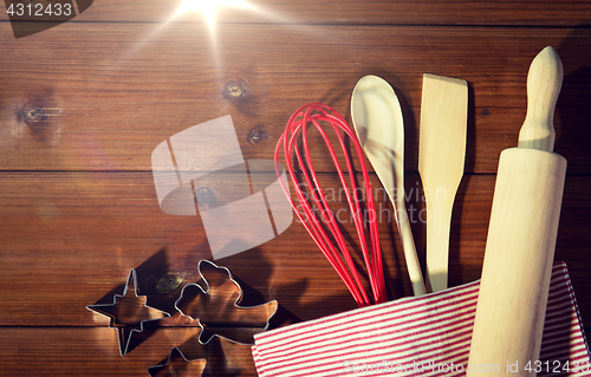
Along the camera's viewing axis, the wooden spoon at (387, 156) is 39.0 cm out.
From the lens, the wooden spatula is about 38.8 cm away.
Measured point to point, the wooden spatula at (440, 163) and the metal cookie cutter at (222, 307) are 24.2 cm apart.
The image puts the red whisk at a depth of 40.6 cm.
